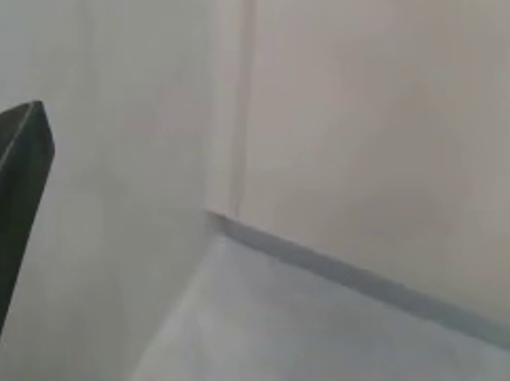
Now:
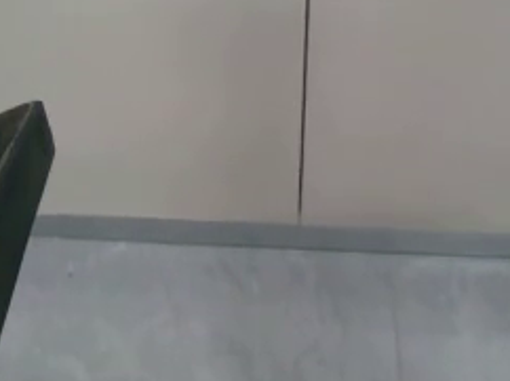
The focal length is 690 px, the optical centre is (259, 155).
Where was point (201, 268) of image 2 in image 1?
[428, 338]
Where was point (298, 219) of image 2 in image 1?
out of view
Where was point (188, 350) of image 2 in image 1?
out of view
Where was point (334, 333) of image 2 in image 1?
out of view
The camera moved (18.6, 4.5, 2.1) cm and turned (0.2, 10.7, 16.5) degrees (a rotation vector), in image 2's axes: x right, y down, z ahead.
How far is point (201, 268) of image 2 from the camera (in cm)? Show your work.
In image 1: (428, 338)
Lens distortion: small
With the camera's turn undone = (428, 338) rotated by (-0.2, -10.7, -16.5) degrees = (341, 299)
Disparity in x = 341 - 201 = 140 px
Pixels from centre = 341 - 259 = 82 px
Depth = (focal length · move right - pixels from centre · move ahead) / disparity = (690 · 18.6 - 82 · 2.1) / 140 = (12834 - 172.2) / 140 = 12661.8 / 140 = 90.4 cm
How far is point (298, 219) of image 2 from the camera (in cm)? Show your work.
In image 1: out of view, so can't triangulate
Estimated depth ≈ 79.8 cm
